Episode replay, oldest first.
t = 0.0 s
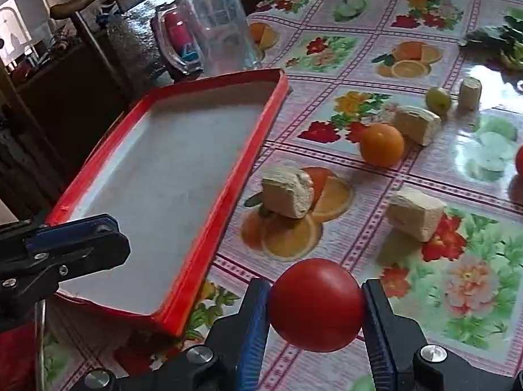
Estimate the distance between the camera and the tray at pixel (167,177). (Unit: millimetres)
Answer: 325
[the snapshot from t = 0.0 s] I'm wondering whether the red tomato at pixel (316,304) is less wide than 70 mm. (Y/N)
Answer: Y
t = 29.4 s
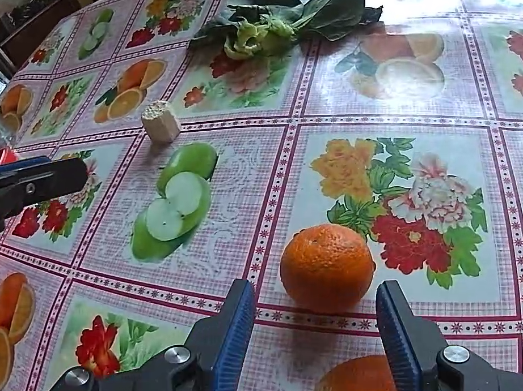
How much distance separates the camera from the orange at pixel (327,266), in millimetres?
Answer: 125
